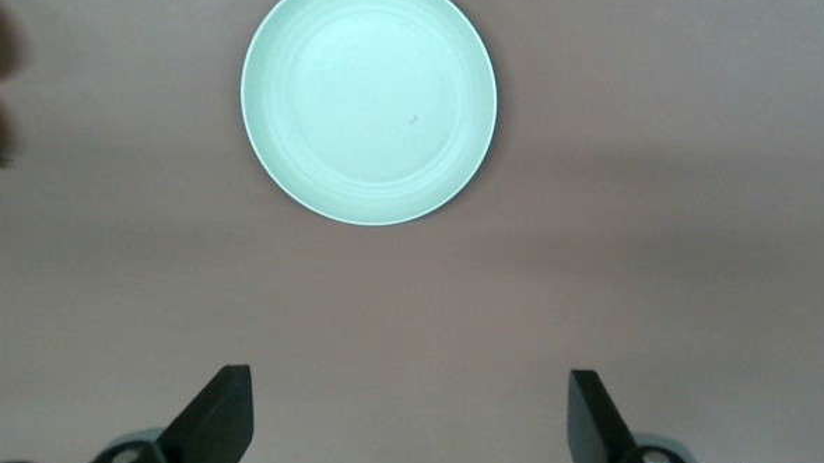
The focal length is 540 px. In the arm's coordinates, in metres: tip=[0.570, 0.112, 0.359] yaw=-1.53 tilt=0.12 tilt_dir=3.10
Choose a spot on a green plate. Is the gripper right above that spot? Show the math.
Green plate: pixel (367, 97)
Where the gripper would land: (439, 160)
Error right in the image ~ -0.065 m
Error up in the image ~ 0.060 m
Image right, in the arm's axes = (cos(yaw), sin(yaw)) = (cos(-1.53), sin(-1.53)) = (0.041, -0.999)
Image up, in the arm's axes = (-sin(yaw), cos(yaw)) = (0.999, 0.041)
Move = error right * image right + error up * image up = -0.065 * (0.041, -0.999) + 0.060 * (0.999, 0.041) = (0.057, 0.067) m
Goal = tip + move = (0.570, 0.112) + (0.057, 0.067) = (0.627, 0.179) m
Length of the move = sqrt(0.057**2 + 0.067**2) = 0.088 m
Lined up (within 0.02 m)? 0.088 >= 0.02, so no
